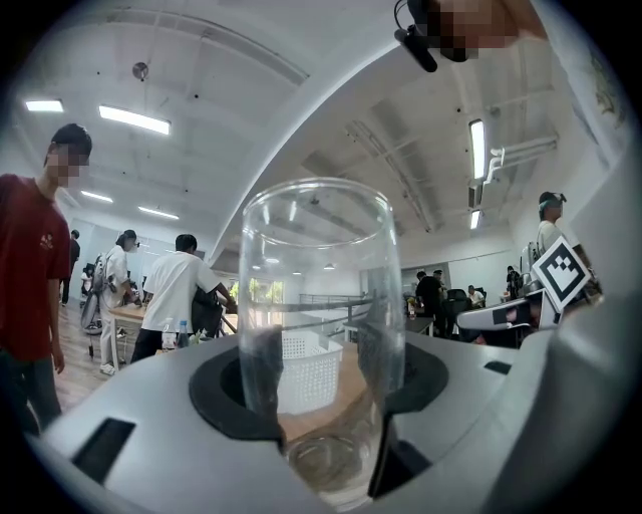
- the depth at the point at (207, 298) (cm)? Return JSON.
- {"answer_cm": 101.1}
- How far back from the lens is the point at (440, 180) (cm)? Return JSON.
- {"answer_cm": 258.5}
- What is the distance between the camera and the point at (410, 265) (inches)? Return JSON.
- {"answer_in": 207.6}
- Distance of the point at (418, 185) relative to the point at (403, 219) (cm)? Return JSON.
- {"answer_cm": 193.7}
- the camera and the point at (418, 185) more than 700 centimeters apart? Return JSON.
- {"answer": false}
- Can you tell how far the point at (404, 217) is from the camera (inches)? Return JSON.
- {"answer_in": 177.4}
